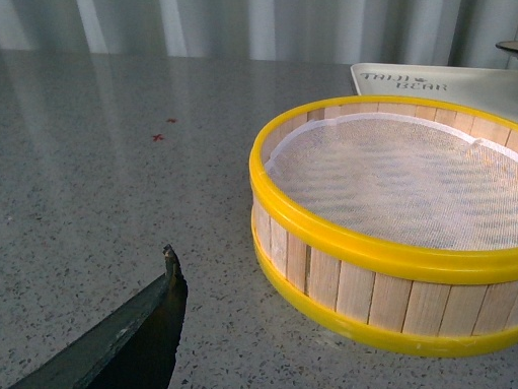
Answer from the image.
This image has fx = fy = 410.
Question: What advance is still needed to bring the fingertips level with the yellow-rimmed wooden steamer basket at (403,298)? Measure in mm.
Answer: roughly 63 millimetres

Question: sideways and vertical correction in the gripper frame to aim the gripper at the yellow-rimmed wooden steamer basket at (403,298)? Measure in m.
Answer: right: 0.033 metres; down: 0.067 metres

